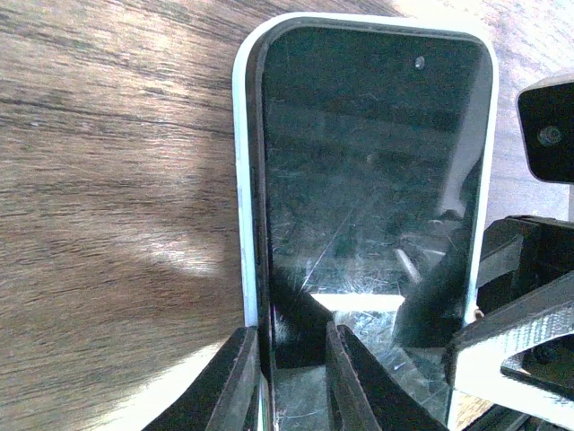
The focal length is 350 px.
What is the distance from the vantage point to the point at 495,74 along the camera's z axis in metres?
0.09

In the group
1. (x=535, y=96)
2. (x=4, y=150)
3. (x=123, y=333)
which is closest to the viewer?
(x=4, y=150)

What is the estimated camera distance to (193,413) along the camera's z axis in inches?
2.11

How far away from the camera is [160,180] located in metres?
0.08

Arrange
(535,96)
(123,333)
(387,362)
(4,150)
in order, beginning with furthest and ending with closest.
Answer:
(535,96)
(387,362)
(123,333)
(4,150)

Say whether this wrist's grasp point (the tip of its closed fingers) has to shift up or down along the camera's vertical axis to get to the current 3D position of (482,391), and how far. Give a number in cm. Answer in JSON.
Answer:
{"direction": "down", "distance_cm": 1.8}

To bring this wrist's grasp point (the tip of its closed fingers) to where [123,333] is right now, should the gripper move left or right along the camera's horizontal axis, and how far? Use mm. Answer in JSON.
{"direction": "left", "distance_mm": 41}

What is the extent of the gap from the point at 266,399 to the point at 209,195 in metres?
0.06

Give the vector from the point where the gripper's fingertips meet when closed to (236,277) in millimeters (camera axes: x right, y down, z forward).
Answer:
(-16, -18, 5)

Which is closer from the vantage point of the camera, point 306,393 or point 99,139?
point 99,139

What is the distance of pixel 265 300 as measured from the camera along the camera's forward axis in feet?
0.30

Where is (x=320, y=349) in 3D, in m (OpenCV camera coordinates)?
(0.008, 0.036, 0.097)

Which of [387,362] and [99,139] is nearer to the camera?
[99,139]

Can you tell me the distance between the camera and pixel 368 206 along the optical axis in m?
0.10

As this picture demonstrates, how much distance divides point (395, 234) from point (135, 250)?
6.9 cm

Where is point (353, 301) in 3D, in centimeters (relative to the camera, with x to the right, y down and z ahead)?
(1.8, 2.3, 9.8)

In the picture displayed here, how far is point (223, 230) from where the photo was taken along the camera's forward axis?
3.70 inches

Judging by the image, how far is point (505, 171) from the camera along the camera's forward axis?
19.1 centimetres

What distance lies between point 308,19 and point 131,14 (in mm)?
38

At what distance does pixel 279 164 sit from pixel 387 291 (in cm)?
4.8

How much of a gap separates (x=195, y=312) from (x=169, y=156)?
42 mm

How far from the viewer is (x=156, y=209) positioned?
82 millimetres

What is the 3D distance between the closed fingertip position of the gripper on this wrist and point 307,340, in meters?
0.004

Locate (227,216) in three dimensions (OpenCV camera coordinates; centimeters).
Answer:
(-1.7, 0.0, 9.4)

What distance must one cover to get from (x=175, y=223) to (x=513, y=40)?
0.18 meters

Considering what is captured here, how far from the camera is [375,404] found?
55mm

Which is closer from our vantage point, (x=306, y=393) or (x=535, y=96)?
(x=306, y=393)
